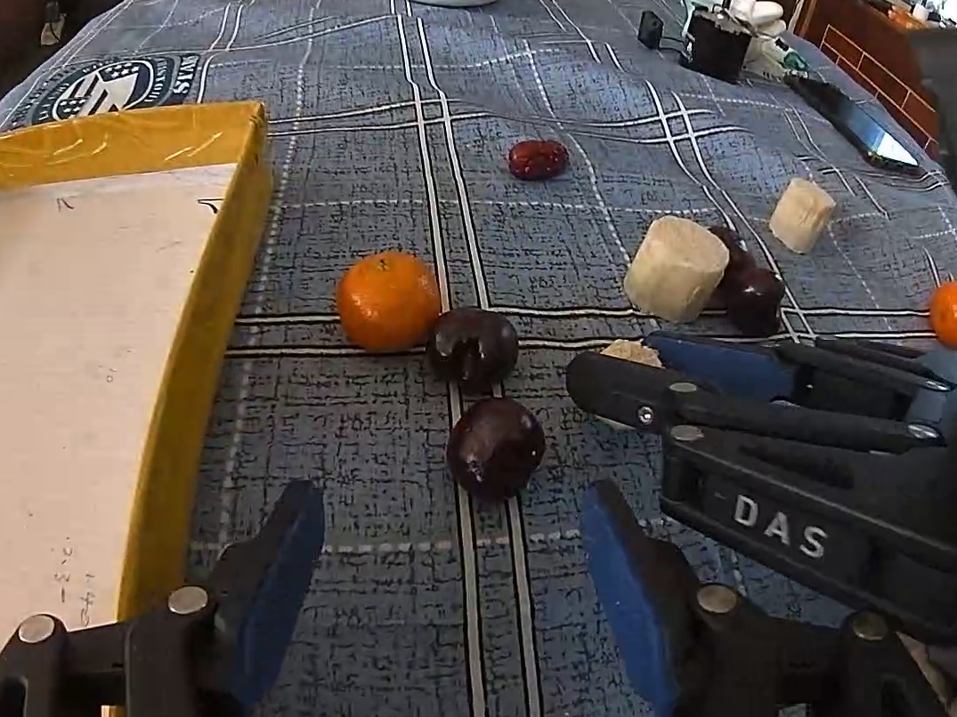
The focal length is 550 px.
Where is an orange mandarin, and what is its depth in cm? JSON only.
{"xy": [389, 302], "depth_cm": 17.5}
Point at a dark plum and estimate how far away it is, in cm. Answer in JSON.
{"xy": [496, 448], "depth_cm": 15.0}
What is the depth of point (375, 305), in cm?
17.4
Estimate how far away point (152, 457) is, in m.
0.113
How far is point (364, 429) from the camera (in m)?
0.171
